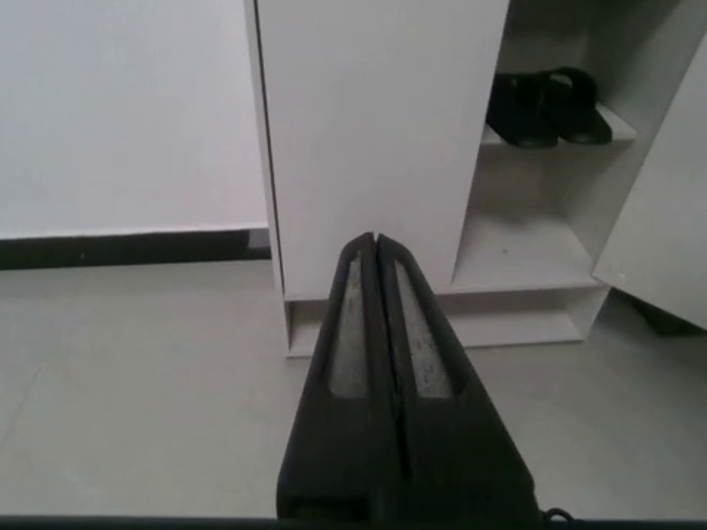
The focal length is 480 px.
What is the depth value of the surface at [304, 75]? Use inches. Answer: Seen from the camera, the surface at [304, 75] lies at a depth of 19.0 in.
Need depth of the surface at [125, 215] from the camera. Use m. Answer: The surface at [125, 215] has a depth from the camera of 0.867 m.
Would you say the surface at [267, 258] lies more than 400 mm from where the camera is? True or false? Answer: true
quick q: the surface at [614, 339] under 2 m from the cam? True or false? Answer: true
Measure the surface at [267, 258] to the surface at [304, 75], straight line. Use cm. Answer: Measured point to point, the surface at [267, 258] and the surface at [304, 75] are 50.6 cm apart.
